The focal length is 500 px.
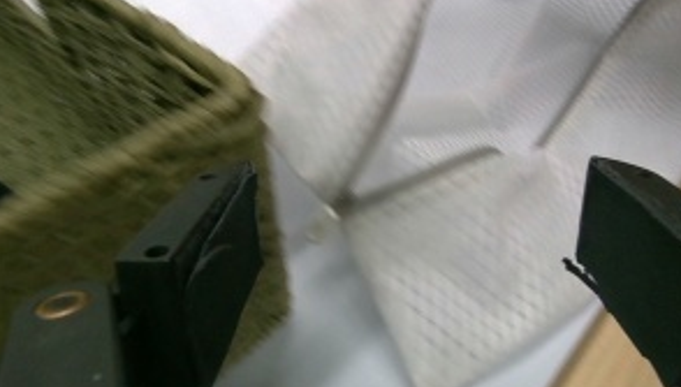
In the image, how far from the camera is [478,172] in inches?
11.23

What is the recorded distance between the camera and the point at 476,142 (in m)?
0.30

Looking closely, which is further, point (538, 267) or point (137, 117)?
point (538, 267)

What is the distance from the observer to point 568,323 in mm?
225

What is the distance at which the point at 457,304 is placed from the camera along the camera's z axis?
0.23 metres

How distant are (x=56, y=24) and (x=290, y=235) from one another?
0.460 ft

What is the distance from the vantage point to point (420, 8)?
216mm

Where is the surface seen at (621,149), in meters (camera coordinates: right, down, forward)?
(0.177, -0.028, 0.304)

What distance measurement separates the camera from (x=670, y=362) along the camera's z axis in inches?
2.80

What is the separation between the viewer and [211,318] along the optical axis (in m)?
0.08

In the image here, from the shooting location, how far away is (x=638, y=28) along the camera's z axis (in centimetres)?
36.2

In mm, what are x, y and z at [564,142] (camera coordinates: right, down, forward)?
(140, -32, 305)

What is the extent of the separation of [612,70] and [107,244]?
1.165 ft

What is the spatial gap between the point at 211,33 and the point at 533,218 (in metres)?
0.28

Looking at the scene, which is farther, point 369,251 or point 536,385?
point 369,251

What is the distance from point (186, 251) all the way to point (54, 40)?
0.723ft

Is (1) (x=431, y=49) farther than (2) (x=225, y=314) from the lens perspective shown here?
Yes
